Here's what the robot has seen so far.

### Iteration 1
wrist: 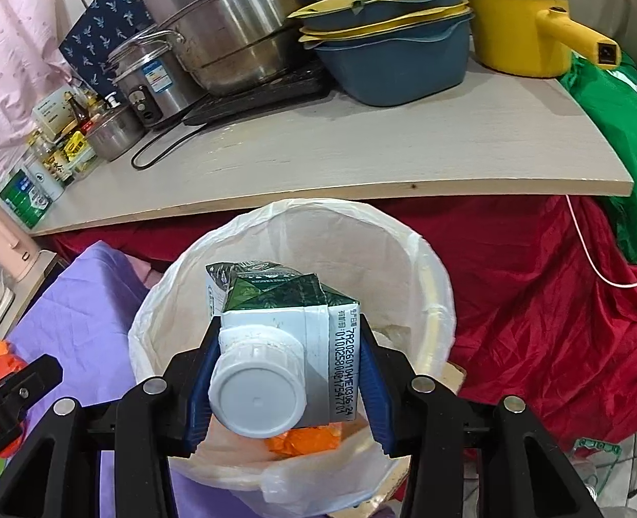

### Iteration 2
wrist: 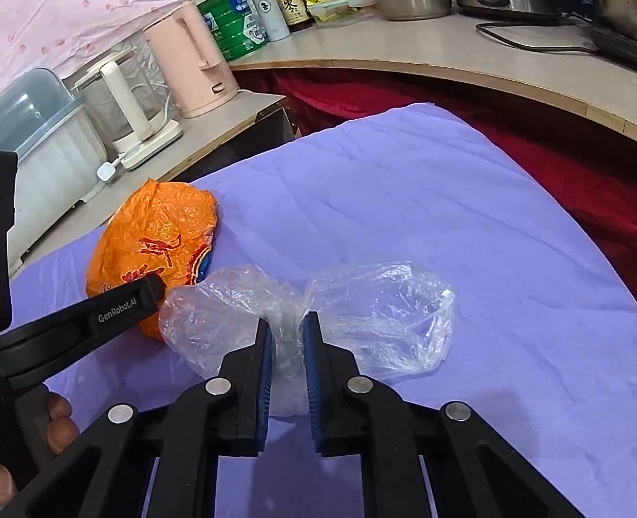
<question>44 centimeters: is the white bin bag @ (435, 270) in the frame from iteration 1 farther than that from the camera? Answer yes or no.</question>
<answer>No.</answer>
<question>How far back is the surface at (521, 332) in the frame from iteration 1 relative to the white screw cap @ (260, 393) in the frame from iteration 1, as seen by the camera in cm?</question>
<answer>About 42.5 centimeters.</answer>
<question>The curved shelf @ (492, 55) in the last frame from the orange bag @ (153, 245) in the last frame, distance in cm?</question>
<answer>About 41.8 centimeters.</answer>
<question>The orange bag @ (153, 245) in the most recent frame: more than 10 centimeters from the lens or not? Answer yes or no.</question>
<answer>Yes.</answer>
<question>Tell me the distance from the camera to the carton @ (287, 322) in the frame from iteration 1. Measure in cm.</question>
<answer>About 9.8 centimeters.</answer>
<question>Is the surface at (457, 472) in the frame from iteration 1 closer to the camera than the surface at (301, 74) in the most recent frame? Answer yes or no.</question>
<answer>Yes.</answer>
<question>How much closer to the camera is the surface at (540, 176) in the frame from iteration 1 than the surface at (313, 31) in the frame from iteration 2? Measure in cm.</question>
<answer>43.8 centimeters.</answer>
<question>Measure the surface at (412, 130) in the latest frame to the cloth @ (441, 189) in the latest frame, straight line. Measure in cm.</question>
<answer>About 9.0 centimeters.</answer>
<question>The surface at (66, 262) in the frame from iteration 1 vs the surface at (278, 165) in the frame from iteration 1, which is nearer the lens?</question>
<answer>The surface at (278, 165) in the frame from iteration 1.</answer>
